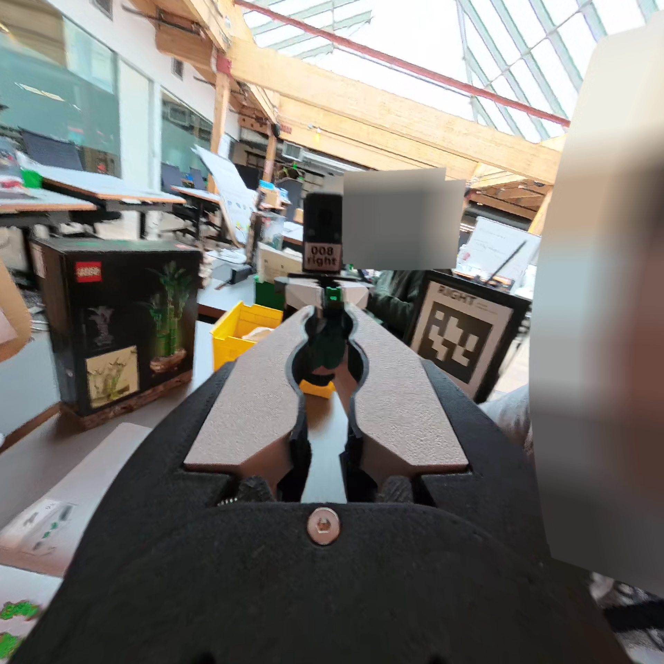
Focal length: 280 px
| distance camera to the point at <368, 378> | 0.09 metres. |
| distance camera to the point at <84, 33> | 3.97 metres. |
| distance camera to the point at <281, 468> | 0.07 metres. |
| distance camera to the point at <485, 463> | 0.06 metres. |
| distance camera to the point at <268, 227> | 1.28 metres. |
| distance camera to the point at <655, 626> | 0.21 metres. |
